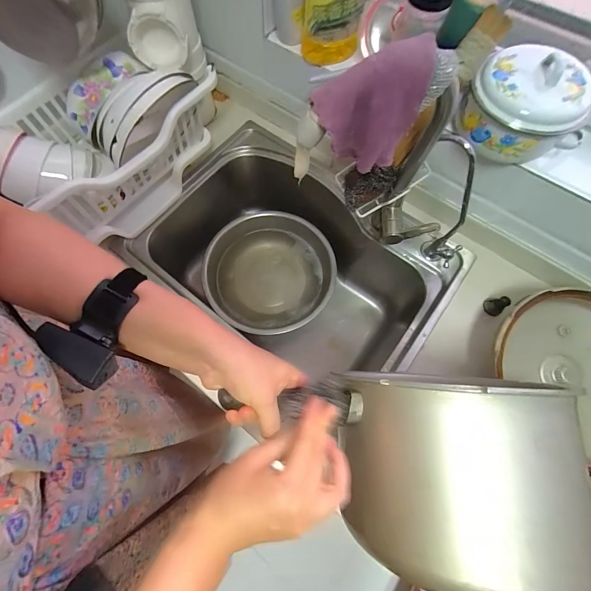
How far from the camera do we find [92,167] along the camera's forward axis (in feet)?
1.746

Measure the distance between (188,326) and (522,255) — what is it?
0.617 m

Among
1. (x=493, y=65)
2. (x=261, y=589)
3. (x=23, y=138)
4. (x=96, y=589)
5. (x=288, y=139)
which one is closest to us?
(x=96, y=589)

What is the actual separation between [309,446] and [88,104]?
0.602 meters

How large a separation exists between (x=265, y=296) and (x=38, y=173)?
511 mm

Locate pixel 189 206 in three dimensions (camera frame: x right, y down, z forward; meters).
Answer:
(-0.290, -0.244, 0.807)

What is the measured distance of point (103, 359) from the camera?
0.851ft

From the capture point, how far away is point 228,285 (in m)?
0.790

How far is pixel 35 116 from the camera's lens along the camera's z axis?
1.723 ft

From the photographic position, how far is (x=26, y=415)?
21.9 cm

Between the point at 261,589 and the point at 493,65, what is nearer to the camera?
the point at 493,65

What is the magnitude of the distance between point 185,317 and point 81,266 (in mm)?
101

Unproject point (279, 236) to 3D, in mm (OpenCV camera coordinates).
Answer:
(-44, -161, 808)

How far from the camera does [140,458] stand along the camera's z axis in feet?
1.334

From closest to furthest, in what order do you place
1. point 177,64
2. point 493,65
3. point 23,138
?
point 493,65, point 23,138, point 177,64

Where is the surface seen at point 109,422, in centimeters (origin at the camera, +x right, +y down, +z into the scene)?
(-21.7, 14.5, 35.5)

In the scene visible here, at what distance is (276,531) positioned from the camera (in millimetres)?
254

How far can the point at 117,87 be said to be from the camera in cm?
47.4

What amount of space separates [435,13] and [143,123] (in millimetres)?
452

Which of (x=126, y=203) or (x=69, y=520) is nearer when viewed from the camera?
(x=69, y=520)

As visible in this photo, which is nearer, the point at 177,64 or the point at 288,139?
the point at 177,64

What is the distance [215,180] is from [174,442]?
1.939 ft

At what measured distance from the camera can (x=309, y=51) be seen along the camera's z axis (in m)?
0.535
